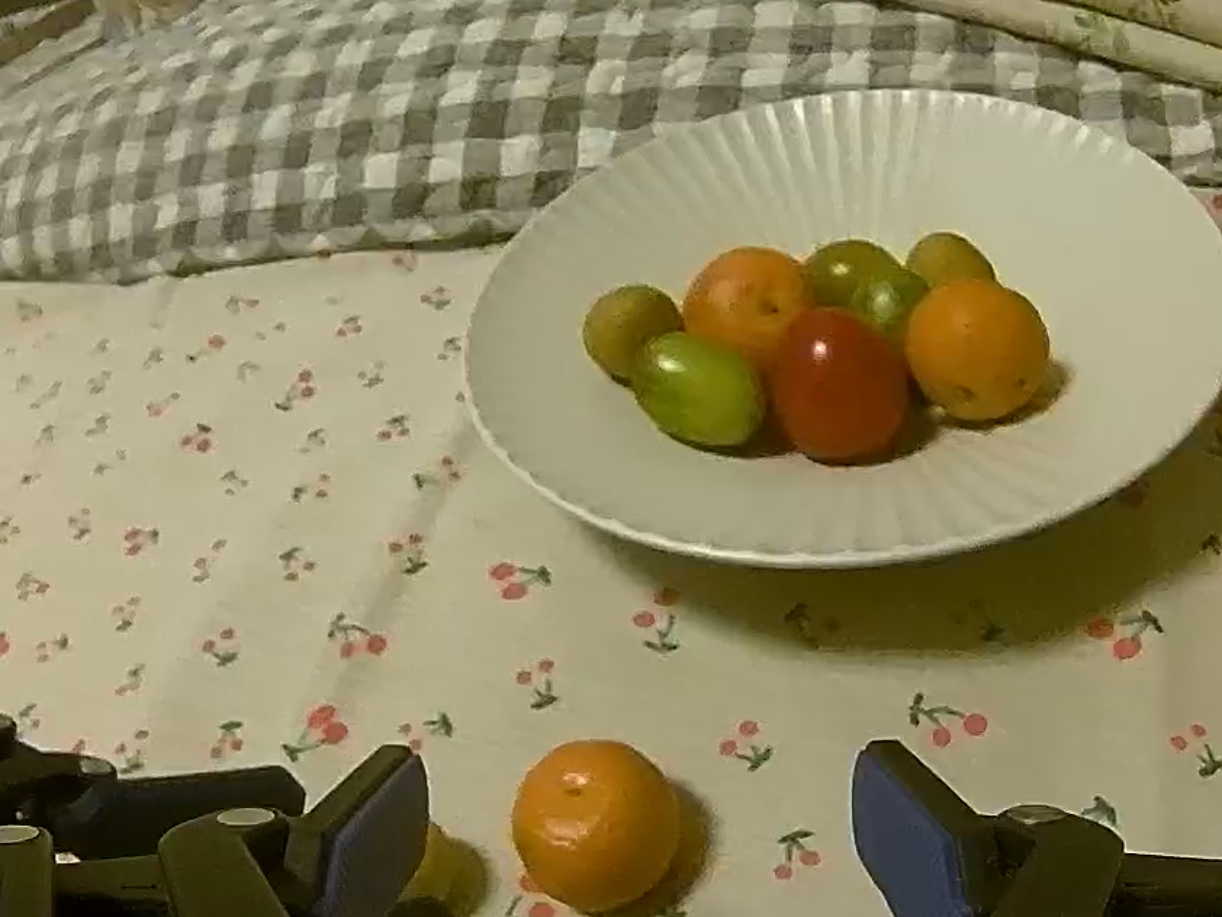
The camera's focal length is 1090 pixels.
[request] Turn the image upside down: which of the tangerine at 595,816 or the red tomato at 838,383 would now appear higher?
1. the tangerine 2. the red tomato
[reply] 1
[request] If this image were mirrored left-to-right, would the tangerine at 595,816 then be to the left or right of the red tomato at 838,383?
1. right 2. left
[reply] 1
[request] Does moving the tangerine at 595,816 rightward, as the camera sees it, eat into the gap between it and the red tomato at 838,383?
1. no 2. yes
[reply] 2
